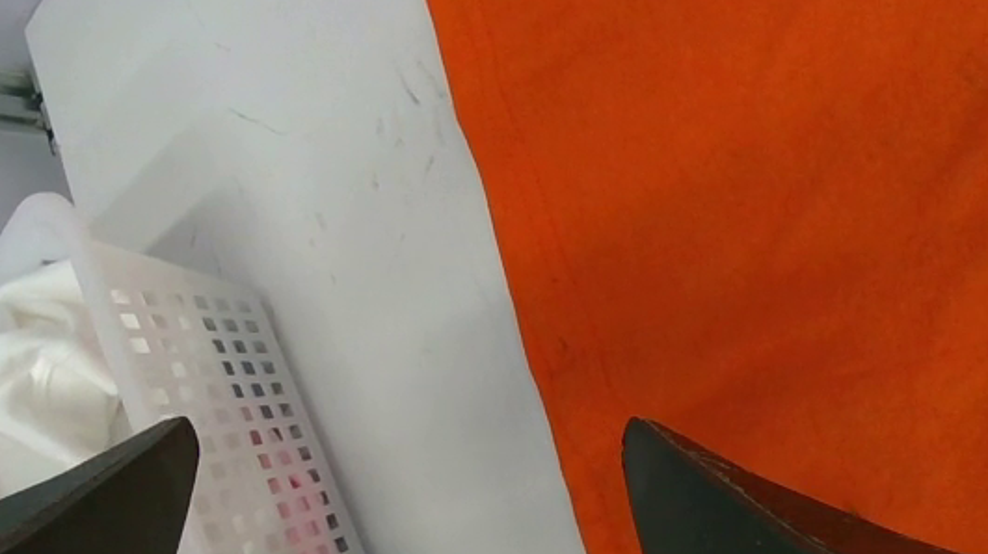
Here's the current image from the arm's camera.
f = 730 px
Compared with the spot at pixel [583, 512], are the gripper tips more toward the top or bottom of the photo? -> top
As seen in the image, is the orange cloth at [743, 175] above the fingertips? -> yes
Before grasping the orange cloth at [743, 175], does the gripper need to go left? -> no
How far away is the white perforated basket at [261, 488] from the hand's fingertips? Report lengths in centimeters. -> 15.1
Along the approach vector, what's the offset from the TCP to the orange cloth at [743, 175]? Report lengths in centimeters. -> 9.4
